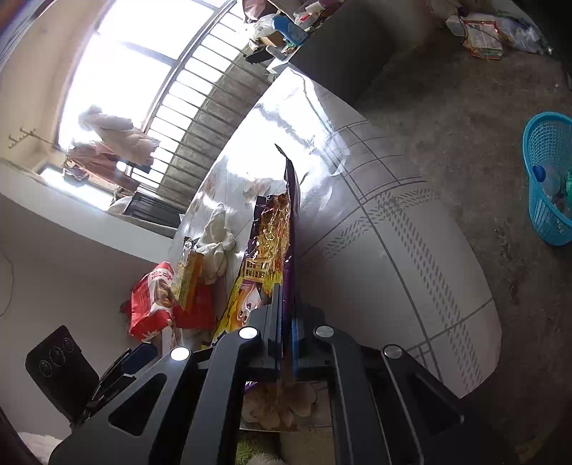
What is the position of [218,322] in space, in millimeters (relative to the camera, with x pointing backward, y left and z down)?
(-261, 87, 112)

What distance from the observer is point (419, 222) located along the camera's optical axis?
0.109m

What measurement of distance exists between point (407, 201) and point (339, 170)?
0.217 ft

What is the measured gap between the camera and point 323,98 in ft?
0.782

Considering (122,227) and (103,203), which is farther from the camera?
(103,203)

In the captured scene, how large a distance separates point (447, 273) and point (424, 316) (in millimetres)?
25

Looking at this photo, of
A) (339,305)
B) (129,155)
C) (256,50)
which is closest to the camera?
(339,305)

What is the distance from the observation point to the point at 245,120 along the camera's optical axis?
0.468 m

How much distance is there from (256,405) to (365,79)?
1266 millimetres

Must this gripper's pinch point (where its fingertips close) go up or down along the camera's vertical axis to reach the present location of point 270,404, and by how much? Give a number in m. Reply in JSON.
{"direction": "down", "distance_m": 0.096}

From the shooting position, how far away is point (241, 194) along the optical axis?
316 mm

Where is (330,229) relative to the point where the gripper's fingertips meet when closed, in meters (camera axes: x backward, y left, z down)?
(-0.027, -0.031, -0.041)

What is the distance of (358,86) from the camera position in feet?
2.890

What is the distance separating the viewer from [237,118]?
2.121 metres

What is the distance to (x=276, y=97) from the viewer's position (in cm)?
36.3

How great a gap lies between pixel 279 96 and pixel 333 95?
170 mm

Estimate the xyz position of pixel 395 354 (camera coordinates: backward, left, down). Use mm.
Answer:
(-62, -39, 42)

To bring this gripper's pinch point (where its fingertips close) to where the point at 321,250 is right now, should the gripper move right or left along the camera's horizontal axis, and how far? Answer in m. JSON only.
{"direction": "right", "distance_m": 0.025}

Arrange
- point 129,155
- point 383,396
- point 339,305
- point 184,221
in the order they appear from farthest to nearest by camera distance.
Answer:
point 129,155 > point 184,221 > point 339,305 > point 383,396

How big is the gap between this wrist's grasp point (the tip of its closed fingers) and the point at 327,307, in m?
0.028

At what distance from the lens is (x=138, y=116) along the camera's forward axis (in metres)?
1.810

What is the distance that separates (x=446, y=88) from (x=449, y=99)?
7.3cm

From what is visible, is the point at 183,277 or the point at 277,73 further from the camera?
the point at 277,73

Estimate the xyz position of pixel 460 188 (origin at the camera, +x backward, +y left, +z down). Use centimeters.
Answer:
(-45.9, -49.2, -13.3)

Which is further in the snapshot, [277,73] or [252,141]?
[277,73]

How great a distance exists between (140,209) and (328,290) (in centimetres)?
199.0

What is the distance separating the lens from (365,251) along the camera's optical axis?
12.6cm
